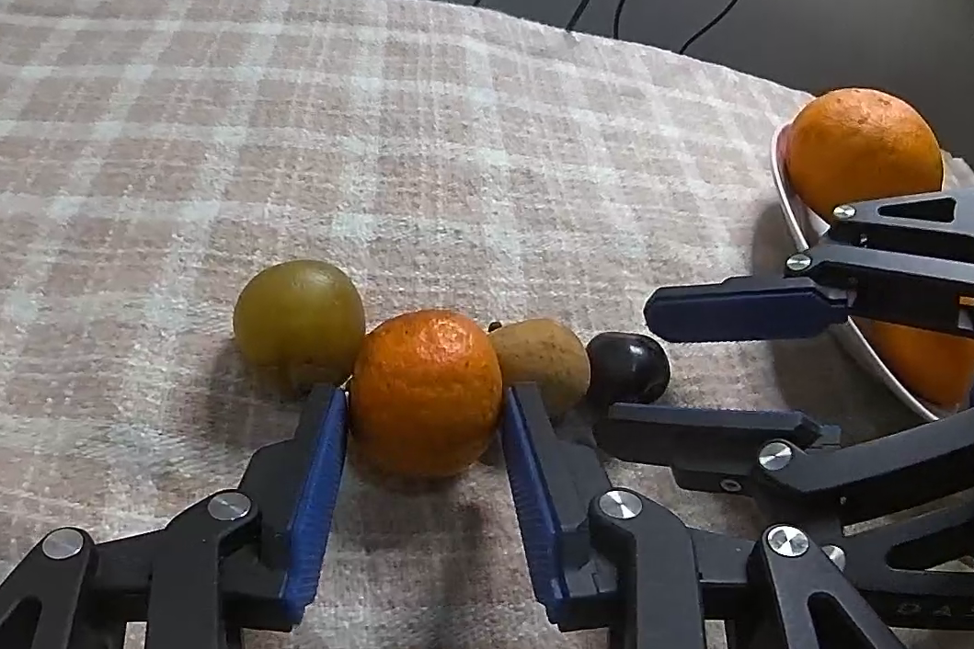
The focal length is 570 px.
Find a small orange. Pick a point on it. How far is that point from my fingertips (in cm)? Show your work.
Where the fingertips would meet: pixel (424, 401), depth ~ 13.1 cm
Small orange: pixel (428, 374), depth ~ 11.2 cm
Forward = object depth - fingertip depth = 11.2 - 13.1 = -1.9 cm
Right of the fingertips ~ 0.1 cm
Down from the fingertips ~ -1.1 cm
Distance = sqrt(forward**2 + right**2 + down**2) = sqrt((-1.9)**2 + 0.1**2 + (-1.1)**2) = 2.2 cm
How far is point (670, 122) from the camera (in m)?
0.257
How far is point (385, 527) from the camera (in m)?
0.119
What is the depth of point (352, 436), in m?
0.120
